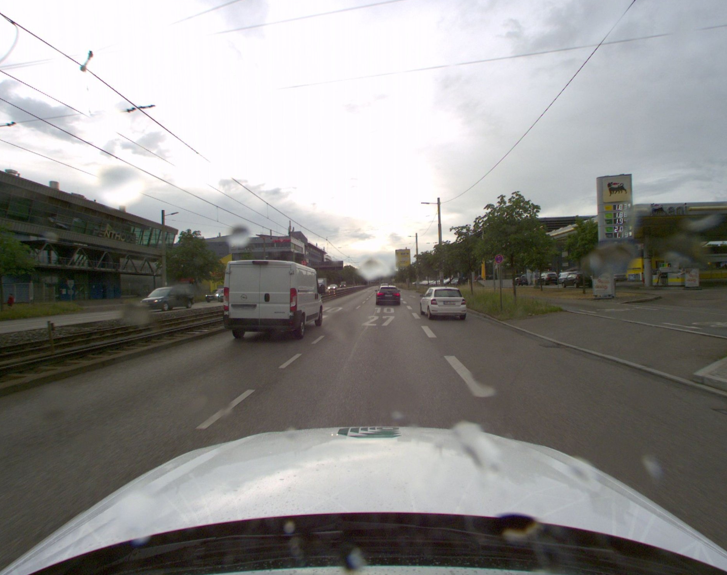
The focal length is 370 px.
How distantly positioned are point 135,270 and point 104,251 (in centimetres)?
868

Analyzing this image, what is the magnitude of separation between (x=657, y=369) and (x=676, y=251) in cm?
5538

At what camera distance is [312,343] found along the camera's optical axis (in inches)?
396

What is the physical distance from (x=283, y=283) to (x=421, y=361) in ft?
13.1

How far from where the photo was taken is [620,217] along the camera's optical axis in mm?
21352

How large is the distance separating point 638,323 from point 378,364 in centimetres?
952

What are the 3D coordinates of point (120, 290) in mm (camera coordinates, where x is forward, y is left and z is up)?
(67130, 43696, -489)

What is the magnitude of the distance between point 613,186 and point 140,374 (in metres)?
24.5

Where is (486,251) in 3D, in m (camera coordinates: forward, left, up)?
(18.93, -6.20, 1.80)

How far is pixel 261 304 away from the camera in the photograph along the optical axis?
9501 millimetres

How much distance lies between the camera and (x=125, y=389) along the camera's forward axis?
5533mm

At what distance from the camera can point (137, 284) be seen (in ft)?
258

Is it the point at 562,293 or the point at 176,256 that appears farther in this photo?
the point at 176,256

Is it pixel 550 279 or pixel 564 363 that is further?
pixel 550 279

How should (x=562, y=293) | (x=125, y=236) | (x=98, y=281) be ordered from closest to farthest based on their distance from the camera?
1. (x=562, y=293)
2. (x=98, y=281)
3. (x=125, y=236)

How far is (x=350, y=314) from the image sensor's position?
18913 millimetres

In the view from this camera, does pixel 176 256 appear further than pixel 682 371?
Yes

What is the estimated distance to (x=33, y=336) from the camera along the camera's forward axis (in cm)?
1278

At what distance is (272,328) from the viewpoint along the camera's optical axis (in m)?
9.45

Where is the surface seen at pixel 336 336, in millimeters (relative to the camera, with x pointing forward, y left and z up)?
(11346, 828, -1477)

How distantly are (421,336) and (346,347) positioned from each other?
2987 mm

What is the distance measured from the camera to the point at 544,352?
863cm

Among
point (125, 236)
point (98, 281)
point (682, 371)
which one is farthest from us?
point (125, 236)
